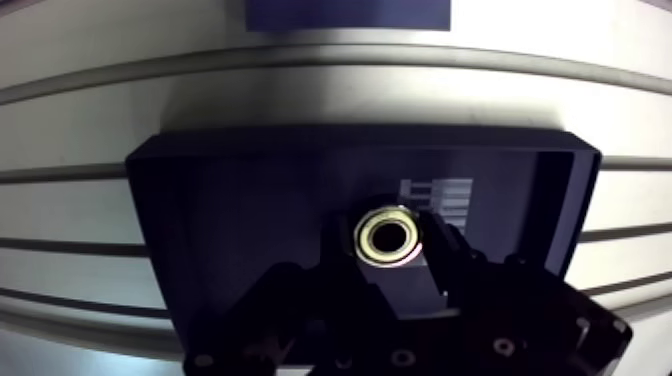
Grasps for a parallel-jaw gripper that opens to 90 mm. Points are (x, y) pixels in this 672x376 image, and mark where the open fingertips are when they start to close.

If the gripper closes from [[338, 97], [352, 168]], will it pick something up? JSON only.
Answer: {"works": true}

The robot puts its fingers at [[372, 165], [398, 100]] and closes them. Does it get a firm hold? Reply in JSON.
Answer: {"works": true}

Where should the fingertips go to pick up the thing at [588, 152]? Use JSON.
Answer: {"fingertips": [[377, 162], [378, 104]]}

